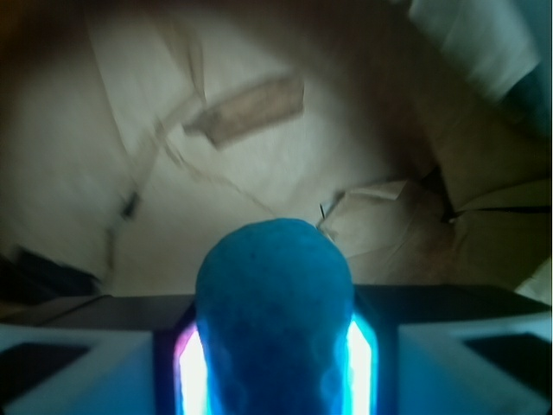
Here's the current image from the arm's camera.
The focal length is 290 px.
what depth is the spot at pixel (206,143) at
Use cm. A rough figure will do. Tell me briefly.
16 centimeters, roughly.
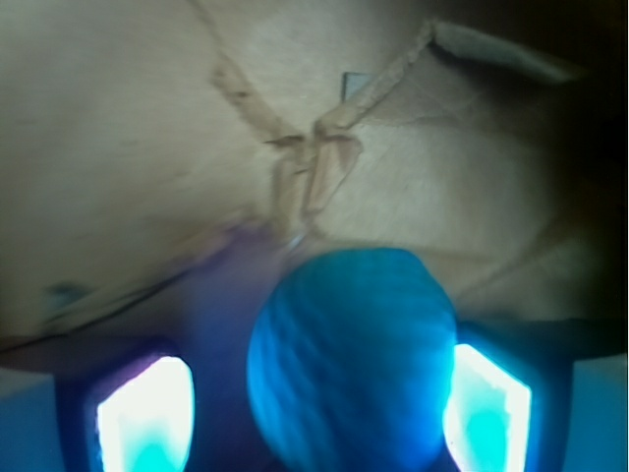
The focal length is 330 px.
what depth is the spot at pixel (257,184) at
Use cm. A rough figure will do. Tell me briefly.
7 centimeters, roughly.
